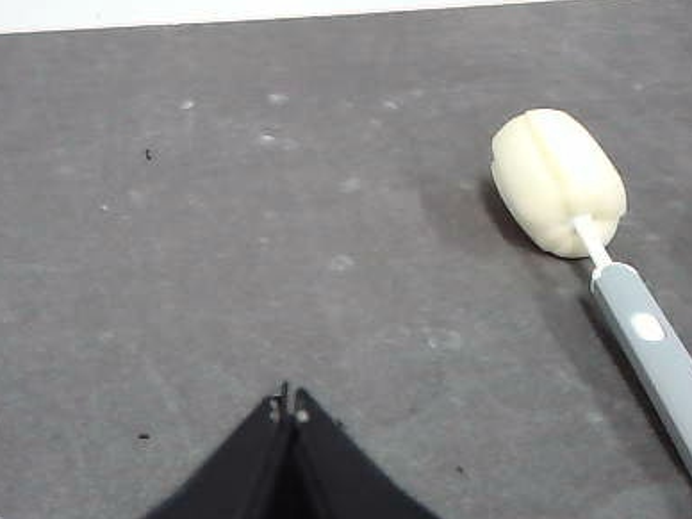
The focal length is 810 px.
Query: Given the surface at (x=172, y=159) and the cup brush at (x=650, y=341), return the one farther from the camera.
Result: The surface at (x=172, y=159) is farther.
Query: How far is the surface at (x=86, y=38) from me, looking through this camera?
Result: Its depth is about 67.5 centimetres.
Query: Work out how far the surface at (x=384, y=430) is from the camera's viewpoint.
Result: 29.9 centimetres, roughly.
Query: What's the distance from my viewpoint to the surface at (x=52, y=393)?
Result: That's 30.9 centimetres.
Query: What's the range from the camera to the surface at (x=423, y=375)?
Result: 32.5 centimetres.
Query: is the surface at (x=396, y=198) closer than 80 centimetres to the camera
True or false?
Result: True.
